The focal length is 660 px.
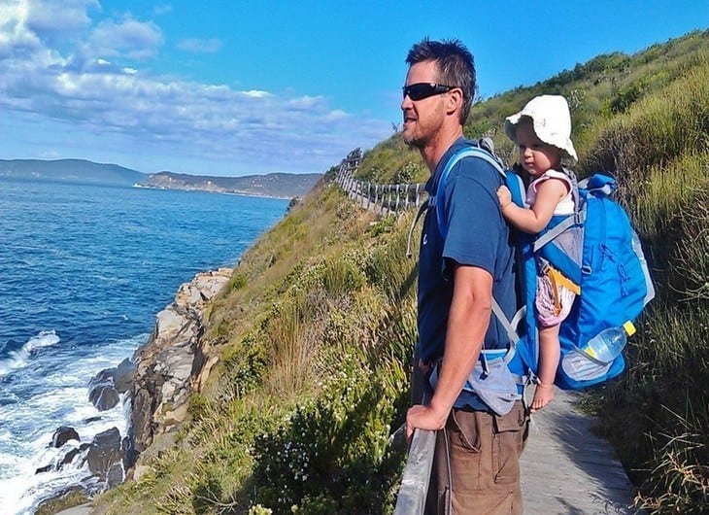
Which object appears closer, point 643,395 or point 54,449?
point 643,395

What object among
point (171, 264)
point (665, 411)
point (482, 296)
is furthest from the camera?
point (171, 264)

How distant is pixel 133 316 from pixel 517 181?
33096 millimetres

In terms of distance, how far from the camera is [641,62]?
24.5 m

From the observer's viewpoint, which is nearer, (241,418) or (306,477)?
(306,477)

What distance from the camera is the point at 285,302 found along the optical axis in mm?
10906

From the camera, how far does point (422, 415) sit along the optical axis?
6.70 feet

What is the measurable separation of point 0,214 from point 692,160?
85899 millimetres

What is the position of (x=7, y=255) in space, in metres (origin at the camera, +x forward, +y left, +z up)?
(47.25, 24.98, 0.17)

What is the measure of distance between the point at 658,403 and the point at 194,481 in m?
3.87

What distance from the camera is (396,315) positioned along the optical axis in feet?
19.6

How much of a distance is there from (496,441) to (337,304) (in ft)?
21.2

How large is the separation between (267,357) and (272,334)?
507 mm

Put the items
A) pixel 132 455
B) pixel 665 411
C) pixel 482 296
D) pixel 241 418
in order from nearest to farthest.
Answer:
pixel 482 296
pixel 665 411
pixel 241 418
pixel 132 455

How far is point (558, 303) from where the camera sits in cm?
228

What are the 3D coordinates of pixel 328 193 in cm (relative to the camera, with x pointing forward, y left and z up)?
(3048, 119, 295)

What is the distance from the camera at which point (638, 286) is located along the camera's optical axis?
7.38 ft

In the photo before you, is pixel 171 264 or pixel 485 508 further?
pixel 171 264

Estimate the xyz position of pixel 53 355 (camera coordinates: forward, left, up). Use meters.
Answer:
(25.38, 11.62, -3.77)

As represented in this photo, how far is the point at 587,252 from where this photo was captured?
7.36ft

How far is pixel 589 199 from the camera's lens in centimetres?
232

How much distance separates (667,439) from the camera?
12.6 feet

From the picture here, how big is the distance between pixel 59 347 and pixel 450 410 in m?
27.5
